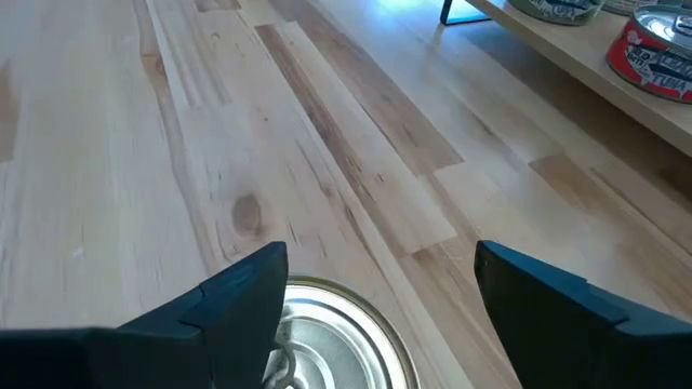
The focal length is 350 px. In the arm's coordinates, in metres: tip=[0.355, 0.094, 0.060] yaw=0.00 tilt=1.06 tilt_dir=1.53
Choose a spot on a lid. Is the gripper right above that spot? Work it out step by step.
Lid: pixel (664, 19)
Where the gripper would land: (364, 334)
Error right in the picture ≈ 0.222 m
Error up in the picture ≈ 0.215 m
Picture right, in the arm's axes = (cos(yaw), sin(yaw)) = (cos(0.00), sin(0.00)) = (1.000, 0.000)
Picture up, in the arm's axes = (-sin(yaw), cos(yaw)) = (0.000, 1.000)
Move = error right × picture right + error up × picture up = 0.222 × (1.000, 0.000) + 0.215 × (0.000, 1.000) = (0.222, 0.215) m
Target = tip + move = (0.355, 0.094) + (0.222, 0.215) = (0.577, 0.309) m
Length of the move = √(0.222² + 0.215²) = 0.309 m
Lined up (within 0.02 m)? 0.309 ≥ 0.02, so no
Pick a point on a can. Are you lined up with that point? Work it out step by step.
Can: pixel (650, 53)
Where the gripper would land: (364, 334)
Error right in the picture ≈ 0.196 m
Error up in the picture ≈ 0.177 m
Picture right, in the arm's axes = (cos(yaw), sin(yaw)) = (cos(0.00), sin(0.00)) = (1.000, 0.000)
Picture up, in the arm's axes = (-sin(yaw), cos(yaw)) = (0.000, 1.000)
Move = error right × picture right + error up × picture up = 0.196 × (1.000, 0.000) + 0.177 × (0.000, 1.000) = (0.196, 0.177) m
Target = tip + move = (0.355, 0.094) + (0.196, 0.177) = (0.551, 0.271) m
Length of the move = √(0.196² + 0.177²) = 0.264 m
Lined up (within 0.02 m)? 0.264 ≥ 0.02, so no
